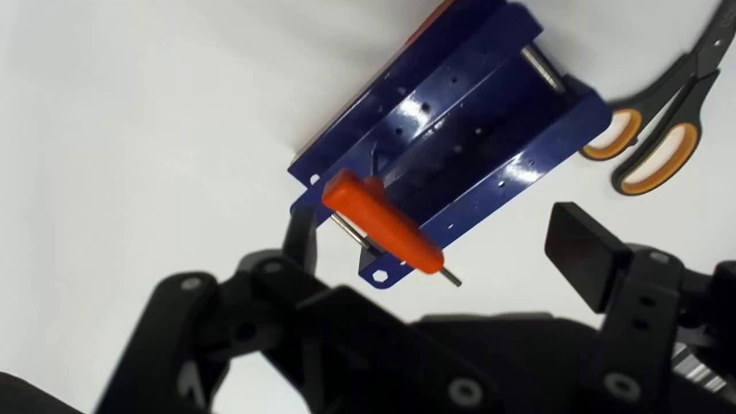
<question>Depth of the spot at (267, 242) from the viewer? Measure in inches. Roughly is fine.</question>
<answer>17 in</answer>
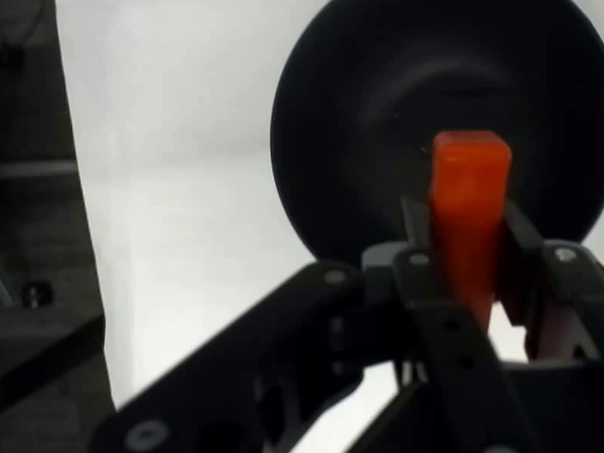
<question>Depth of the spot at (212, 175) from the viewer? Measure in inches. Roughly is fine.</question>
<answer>17 in</answer>
